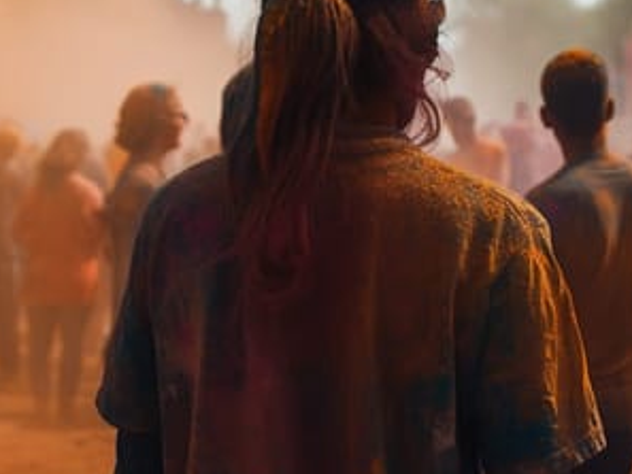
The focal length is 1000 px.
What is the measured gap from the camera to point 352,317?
145 centimetres

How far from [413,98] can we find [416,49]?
0.08 meters

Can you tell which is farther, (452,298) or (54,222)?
(54,222)

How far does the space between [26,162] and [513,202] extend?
9.42 meters

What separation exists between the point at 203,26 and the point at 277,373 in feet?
153

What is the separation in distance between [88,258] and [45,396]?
4.47 feet

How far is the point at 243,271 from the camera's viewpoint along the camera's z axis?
4.90 ft

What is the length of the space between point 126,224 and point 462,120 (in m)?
3.34

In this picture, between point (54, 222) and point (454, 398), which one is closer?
point (454, 398)

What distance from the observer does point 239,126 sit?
4.85 ft

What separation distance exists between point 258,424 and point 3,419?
24.0 ft

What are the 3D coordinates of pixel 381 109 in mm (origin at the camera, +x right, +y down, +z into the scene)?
(102, -197, 1521)

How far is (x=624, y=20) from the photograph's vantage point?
54.9 meters

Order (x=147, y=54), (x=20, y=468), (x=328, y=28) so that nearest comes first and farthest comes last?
(x=328, y=28) → (x=20, y=468) → (x=147, y=54)

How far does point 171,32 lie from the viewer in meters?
44.0

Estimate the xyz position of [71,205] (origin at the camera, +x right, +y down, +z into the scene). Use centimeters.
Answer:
(-191, -25, 786)

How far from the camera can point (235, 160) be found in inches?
58.6

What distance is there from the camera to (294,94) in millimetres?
1399

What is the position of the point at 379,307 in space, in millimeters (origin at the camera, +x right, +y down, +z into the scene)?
(94, 102, 1455)

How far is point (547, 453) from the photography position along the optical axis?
144 cm

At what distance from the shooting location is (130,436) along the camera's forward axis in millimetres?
1694

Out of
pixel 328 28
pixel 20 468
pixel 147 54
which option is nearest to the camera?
pixel 328 28

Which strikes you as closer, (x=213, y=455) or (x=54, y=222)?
(x=213, y=455)
